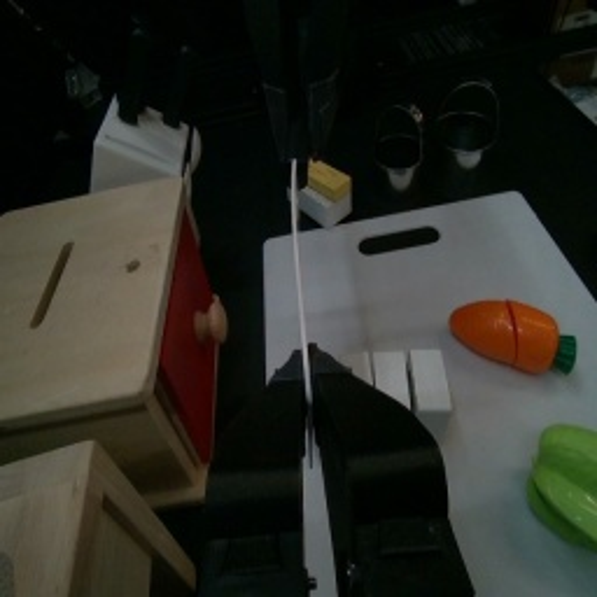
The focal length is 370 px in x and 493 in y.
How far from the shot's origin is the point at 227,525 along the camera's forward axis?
71mm

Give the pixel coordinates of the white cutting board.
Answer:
[465,281]

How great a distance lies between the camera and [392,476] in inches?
2.87

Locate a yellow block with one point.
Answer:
[325, 187]

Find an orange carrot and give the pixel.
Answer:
[507, 334]

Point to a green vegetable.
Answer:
(563, 479)

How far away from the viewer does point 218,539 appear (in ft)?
0.23
